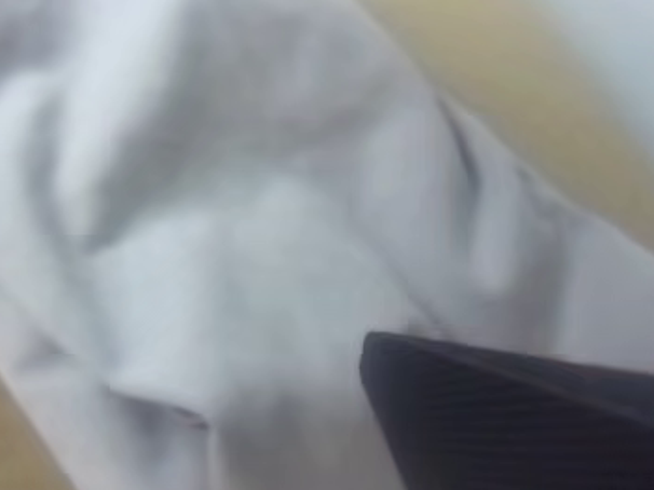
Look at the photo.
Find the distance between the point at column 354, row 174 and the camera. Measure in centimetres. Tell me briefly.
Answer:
Roughly 20.8 centimetres from the viewpoint.
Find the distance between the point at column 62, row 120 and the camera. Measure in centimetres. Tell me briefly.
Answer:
Roughly 16.4 centimetres from the viewpoint.
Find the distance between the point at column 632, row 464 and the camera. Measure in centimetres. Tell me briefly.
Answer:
Roughly 5.3 centimetres from the viewpoint.
